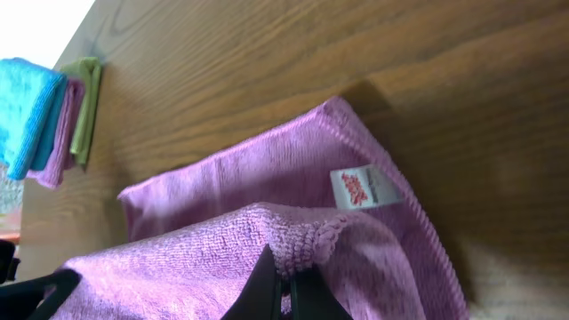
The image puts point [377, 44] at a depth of 14.4cm.
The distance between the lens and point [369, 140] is 13.9cm.
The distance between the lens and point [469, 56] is 11.7cm.
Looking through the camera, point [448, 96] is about 12.1cm away.
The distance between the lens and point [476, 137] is 11.4cm.
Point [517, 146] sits 10.5cm from the camera.
